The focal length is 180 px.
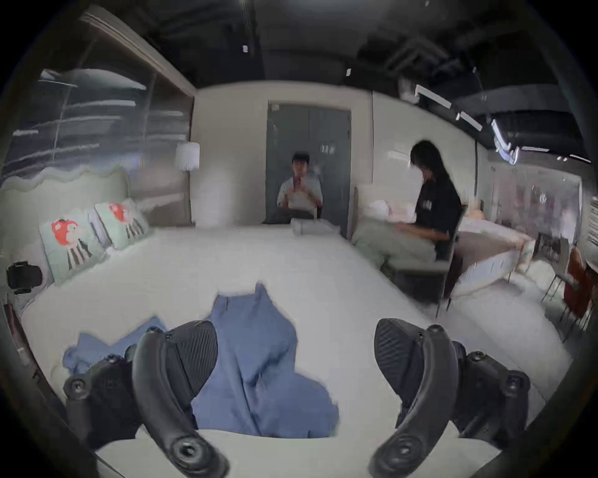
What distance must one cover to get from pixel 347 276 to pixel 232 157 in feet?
9.102

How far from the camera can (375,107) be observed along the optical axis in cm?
248.7

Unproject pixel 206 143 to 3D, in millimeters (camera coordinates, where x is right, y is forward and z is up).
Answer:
(-1576, 2457, 1645)

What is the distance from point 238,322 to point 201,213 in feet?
9.577

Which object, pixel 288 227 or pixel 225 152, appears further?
pixel 225 152

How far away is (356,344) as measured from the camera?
0.329 meters

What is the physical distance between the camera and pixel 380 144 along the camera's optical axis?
8.906ft

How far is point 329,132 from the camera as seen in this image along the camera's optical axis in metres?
2.618

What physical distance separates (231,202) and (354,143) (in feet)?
7.687

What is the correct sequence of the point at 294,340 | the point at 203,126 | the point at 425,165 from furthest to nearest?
the point at 203,126 → the point at 425,165 → the point at 294,340

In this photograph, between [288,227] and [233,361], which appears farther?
[288,227]

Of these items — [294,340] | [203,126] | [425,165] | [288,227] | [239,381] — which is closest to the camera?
[239,381]

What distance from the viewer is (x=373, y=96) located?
241.5 cm

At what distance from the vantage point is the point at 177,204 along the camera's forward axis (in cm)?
226.4

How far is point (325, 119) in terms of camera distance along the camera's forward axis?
2.542 m

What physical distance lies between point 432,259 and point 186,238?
5.232 feet

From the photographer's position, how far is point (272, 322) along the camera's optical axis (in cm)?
38.4

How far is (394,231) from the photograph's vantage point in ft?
3.304

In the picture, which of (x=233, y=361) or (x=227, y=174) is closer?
(x=233, y=361)

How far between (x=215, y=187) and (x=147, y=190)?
1.239m

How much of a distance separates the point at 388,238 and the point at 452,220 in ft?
1.434

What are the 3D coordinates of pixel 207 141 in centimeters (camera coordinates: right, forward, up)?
(-155.3, 244.8, 168.1)

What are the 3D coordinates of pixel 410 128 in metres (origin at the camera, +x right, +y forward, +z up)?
(2.238, 2.620, 2.238)
